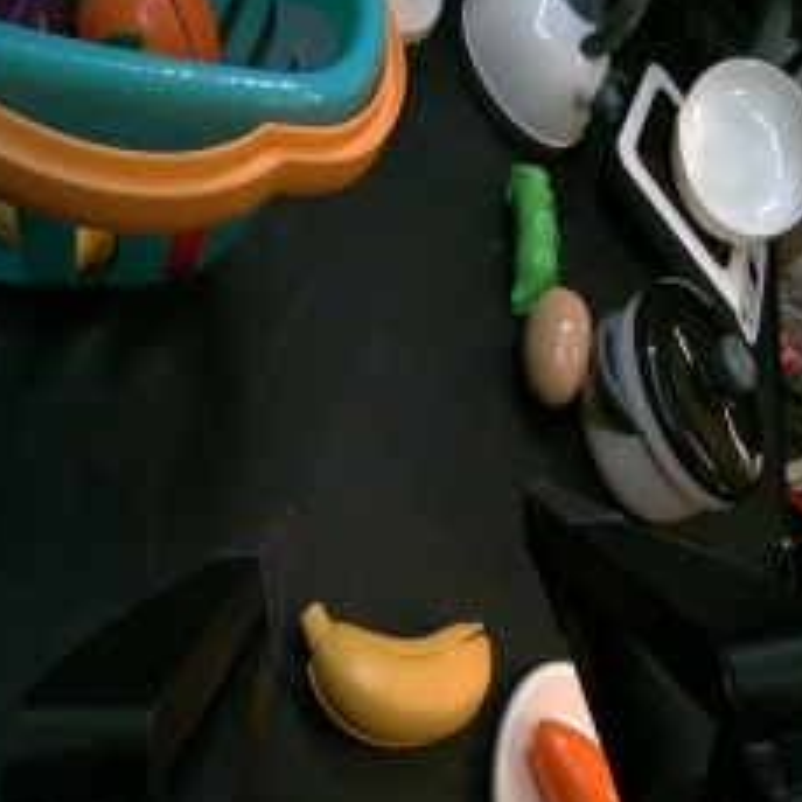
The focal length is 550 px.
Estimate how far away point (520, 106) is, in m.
0.528
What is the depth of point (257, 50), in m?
0.312
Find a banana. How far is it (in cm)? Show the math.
Location: (401, 674)
Opposite edges: (310, 671), (488, 691)
Size in the image = sqrt((488 - 310)^2 + (691 - 671)^2) = 179 px
True size ≈ 10.2 cm
Distance = focal length * true size / size in the image = 550 * 10.2 / 179 = 31.3 cm
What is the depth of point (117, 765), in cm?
6.9
